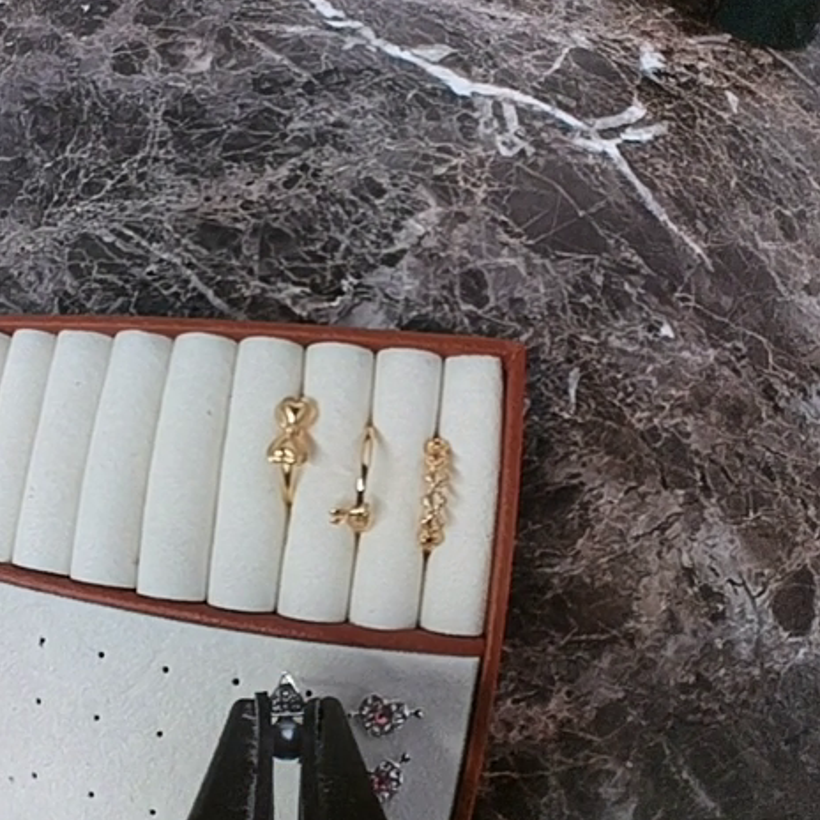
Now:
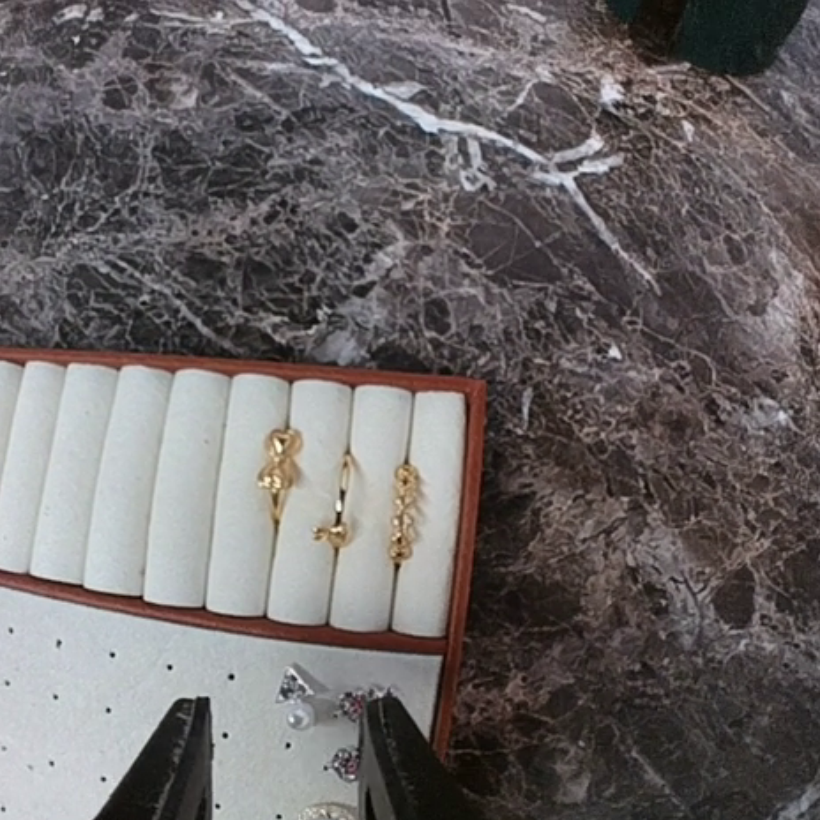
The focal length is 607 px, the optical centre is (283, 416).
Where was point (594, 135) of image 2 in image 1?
[636, 102]
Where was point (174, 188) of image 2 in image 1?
[185, 152]
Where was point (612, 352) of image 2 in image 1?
[664, 330]
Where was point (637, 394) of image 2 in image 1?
[691, 377]
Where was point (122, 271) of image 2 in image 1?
[128, 239]
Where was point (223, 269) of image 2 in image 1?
[238, 236]
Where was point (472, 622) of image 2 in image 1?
[513, 629]
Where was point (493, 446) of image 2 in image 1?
[538, 431]
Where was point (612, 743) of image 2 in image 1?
[662, 763]
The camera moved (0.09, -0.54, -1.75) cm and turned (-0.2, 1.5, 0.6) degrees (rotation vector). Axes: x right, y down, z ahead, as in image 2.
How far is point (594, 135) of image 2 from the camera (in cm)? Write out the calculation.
Same point in image 1: (636, 102)
Lens distortion: too large to triangulate
Estimated depth ≈ 16.7 cm
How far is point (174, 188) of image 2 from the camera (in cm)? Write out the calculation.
Same point in image 1: (185, 152)
Lens distortion: too large to triangulate
Estimated depth ≈ 18.5 cm
